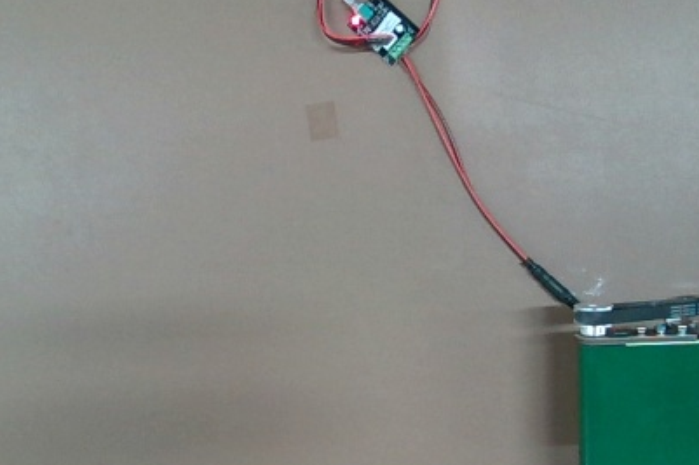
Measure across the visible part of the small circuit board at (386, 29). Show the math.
Real span ≈ 5.4 cm
Endpoints: (359, 2), (407, 50)
Span in pixels = √((407 − 359)² + (50 − 2)²) = 68 px
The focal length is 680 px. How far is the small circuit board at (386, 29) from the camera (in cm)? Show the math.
Depth = focal length × real span / span in pixels = 680 × 5.4 / 68 = 54.0 cm
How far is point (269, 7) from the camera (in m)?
0.54
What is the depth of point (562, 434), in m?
0.56
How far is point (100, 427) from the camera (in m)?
0.59
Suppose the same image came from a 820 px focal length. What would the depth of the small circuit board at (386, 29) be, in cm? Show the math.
Depth = focal length × real span / span in pixels = 820 × 5.4 / 68 = 65.1 cm
